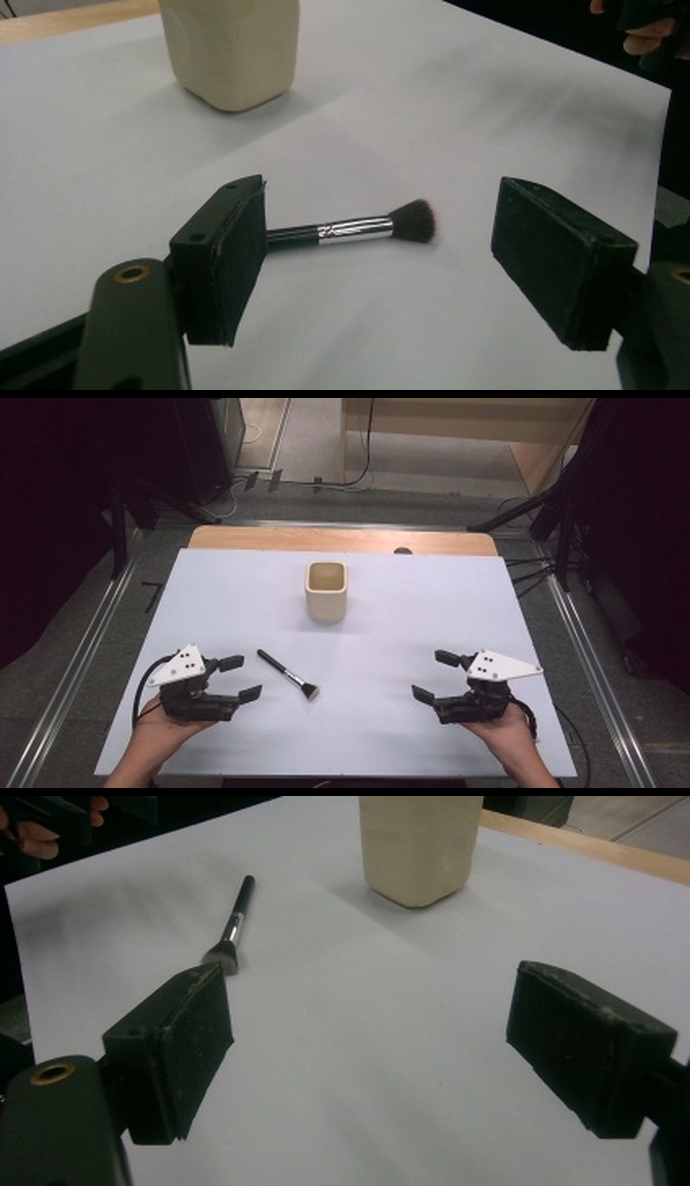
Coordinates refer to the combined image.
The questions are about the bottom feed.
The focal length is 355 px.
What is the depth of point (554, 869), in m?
0.348
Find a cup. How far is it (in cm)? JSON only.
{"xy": [419, 845], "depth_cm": 27.4}
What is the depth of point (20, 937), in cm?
35.2
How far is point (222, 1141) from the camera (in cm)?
18.6
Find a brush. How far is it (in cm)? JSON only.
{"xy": [231, 931], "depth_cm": 30.7}
